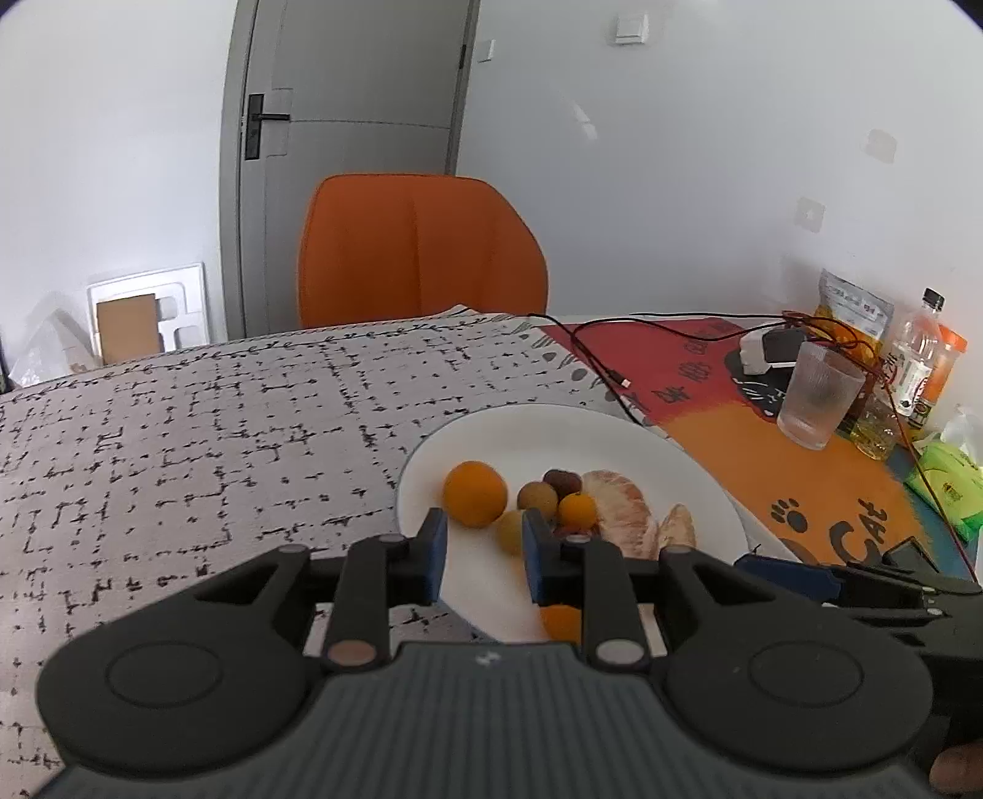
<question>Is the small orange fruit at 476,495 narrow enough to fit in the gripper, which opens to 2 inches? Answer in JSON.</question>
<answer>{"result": true}</answer>
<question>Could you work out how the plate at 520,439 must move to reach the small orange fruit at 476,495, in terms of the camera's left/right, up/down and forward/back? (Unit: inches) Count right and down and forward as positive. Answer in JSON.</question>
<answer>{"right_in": -1.1, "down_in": 1.1, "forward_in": -2.4}</answer>
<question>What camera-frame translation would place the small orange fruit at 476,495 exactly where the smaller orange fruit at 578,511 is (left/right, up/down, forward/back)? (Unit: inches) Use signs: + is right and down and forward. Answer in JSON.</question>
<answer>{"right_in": 2.3, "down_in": 0.5, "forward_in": 0.3}</answer>
